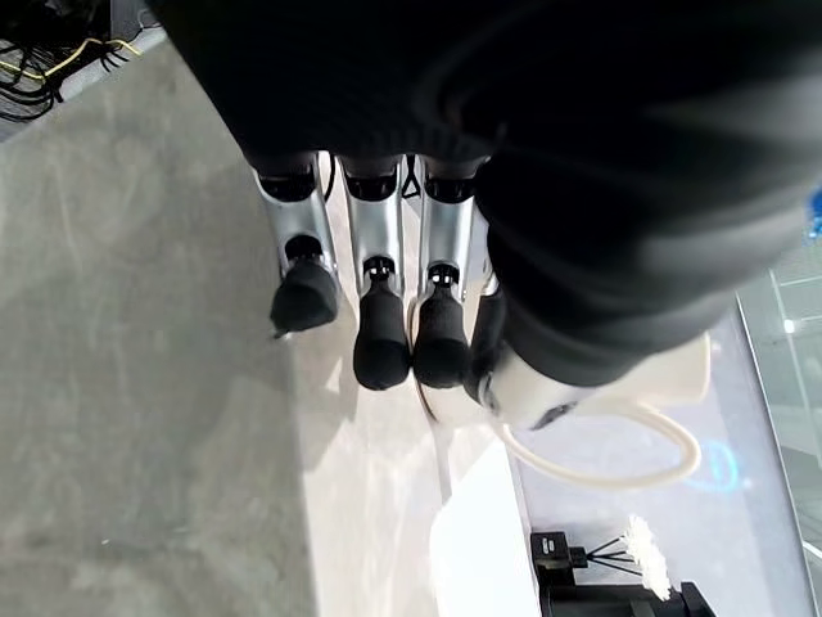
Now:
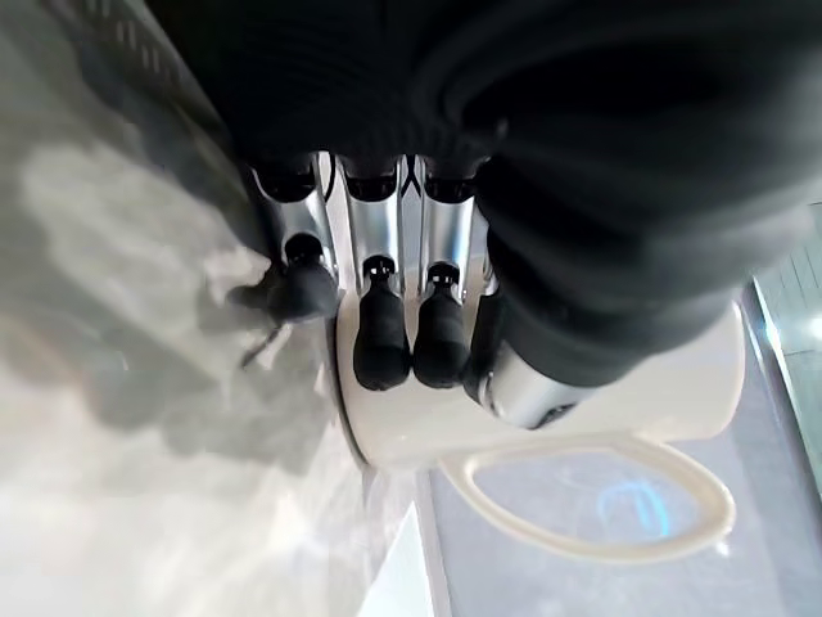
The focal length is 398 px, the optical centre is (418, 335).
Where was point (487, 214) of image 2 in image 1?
on the gripper
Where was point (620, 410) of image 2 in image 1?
hidden
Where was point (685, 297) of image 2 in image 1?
on the gripper
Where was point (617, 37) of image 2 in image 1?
on the gripper
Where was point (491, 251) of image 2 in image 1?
on the gripper
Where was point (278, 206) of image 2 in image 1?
on the gripper
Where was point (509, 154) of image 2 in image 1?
on the gripper
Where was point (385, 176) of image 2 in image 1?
on the gripper
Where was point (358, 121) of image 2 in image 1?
on the gripper
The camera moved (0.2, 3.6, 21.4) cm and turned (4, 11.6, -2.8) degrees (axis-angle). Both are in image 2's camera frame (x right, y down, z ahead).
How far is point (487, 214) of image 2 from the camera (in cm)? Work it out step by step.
Same point in image 1: it moves with the camera, so can't triangulate
Estimated depth ≈ 6.9 cm
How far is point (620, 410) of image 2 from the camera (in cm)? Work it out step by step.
Same point in image 1: hidden, so can't triangulate
Estimated depth ≈ 16.5 cm
